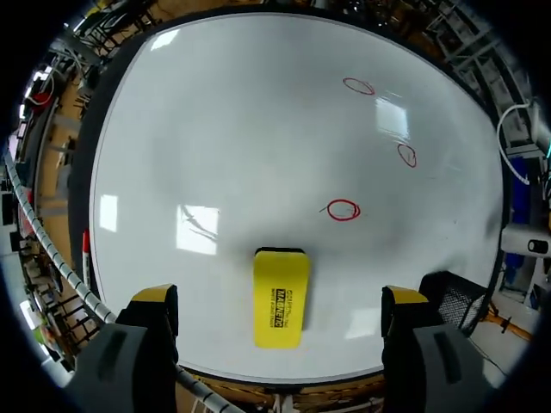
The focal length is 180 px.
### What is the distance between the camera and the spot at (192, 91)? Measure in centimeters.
16.6 centimeters

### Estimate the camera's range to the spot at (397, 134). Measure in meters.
0.173 meters

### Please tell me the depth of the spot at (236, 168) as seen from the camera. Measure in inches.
6.8 inches

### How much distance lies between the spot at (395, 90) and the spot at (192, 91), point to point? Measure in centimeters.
26.6 centimeters

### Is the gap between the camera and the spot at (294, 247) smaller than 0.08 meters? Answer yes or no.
No

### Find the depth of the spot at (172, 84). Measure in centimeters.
16.5 centimeters

